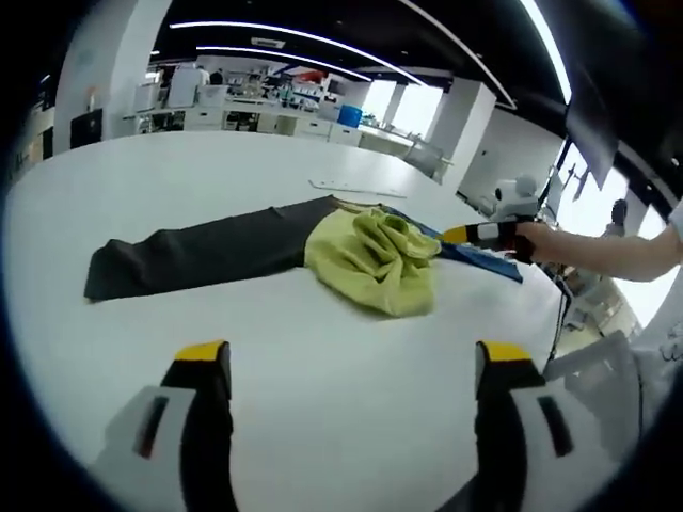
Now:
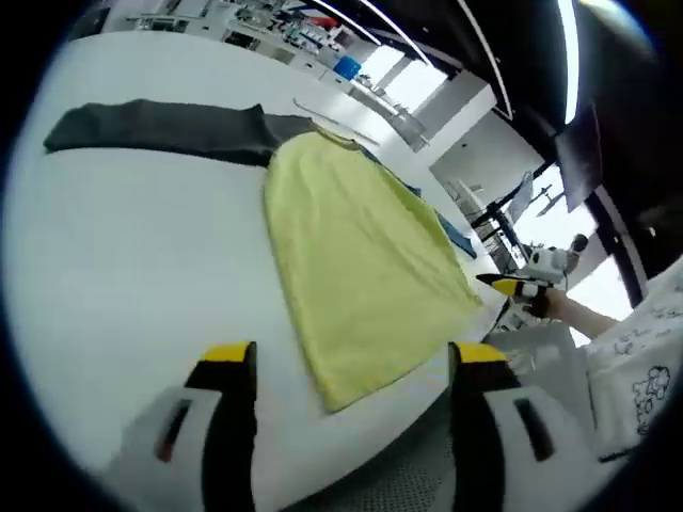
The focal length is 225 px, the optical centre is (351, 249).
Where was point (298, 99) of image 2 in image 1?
[314, 180]
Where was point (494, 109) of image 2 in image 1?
[497, 105]
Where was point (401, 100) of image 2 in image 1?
[411, 129]
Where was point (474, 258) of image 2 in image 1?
[521, 283]
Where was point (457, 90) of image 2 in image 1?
[457, 100]
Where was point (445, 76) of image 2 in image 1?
[441, 90]
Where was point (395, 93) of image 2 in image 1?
[402, 124]
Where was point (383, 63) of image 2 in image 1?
[381, 97]
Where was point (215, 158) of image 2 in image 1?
[253, 278]
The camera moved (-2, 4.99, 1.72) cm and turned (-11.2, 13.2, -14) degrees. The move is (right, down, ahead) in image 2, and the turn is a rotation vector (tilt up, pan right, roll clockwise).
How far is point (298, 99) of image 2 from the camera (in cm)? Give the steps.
Match in image 1: (314, 180)
Lens distortion: too large to triangulate
Depth by eye ≈ 45.5 cm
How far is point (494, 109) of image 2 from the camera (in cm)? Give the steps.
Match in image 1: (497, 105)
Lens distortion: too large to triangulate
Depth by eye ≈ 381.6 cm
